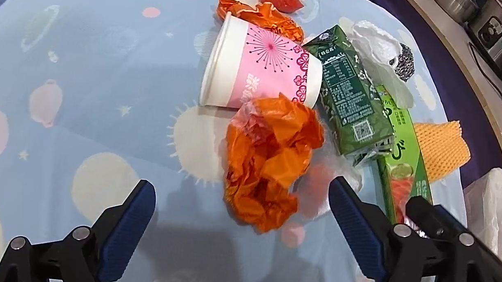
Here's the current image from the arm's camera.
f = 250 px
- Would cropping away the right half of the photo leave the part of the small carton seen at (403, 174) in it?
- No
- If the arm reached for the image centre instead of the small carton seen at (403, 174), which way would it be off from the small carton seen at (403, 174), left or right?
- Left
